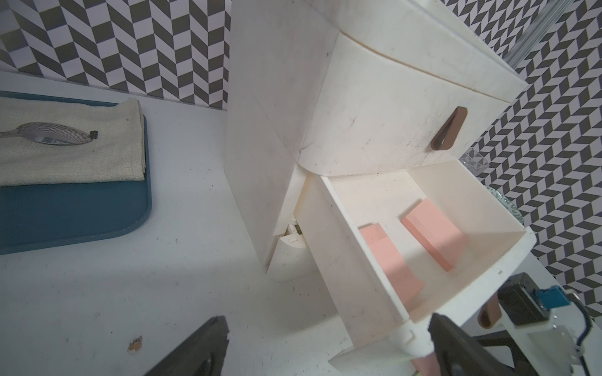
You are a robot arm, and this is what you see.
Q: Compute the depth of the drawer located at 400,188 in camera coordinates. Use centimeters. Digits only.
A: 32.3
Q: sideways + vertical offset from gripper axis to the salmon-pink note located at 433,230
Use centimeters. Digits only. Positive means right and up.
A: (15.1, -7.0)
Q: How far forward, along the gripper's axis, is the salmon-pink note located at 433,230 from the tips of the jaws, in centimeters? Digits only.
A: 17.2
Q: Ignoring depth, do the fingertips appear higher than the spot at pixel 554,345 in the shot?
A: yes
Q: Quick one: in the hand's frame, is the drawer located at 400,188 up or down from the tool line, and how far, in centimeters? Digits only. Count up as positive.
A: -4.1
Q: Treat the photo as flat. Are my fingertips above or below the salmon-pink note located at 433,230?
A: below
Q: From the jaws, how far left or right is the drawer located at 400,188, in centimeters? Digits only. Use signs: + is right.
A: 12.4
